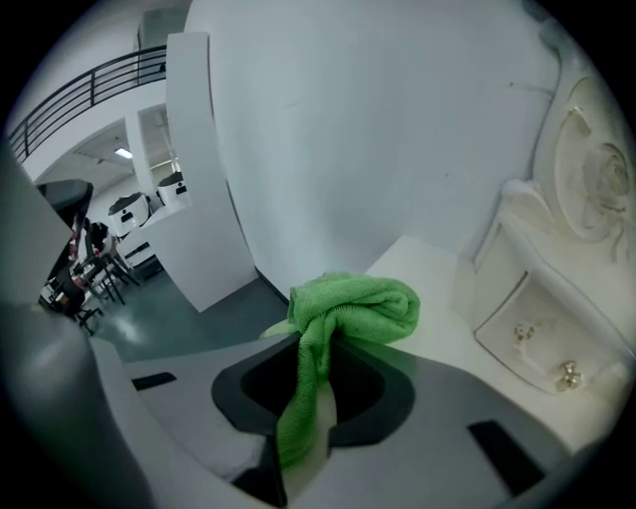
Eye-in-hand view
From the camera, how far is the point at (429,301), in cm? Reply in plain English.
The depth is 13.0 cm.

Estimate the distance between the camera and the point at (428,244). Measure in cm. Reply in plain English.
Around 21.2 cm.

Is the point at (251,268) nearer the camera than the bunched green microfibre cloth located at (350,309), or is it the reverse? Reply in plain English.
The bunched green microfibre cloth located at (350,309) is closer to the camera.

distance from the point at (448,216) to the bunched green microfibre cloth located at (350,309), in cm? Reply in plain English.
They're about 20.8 cm apart.

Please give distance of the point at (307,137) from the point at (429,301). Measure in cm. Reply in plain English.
roughly 36.7 cm

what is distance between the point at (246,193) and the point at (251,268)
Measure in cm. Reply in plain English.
Close to 71.2 cm.

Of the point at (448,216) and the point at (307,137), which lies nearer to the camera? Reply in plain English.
The point at (448,216) is in front.

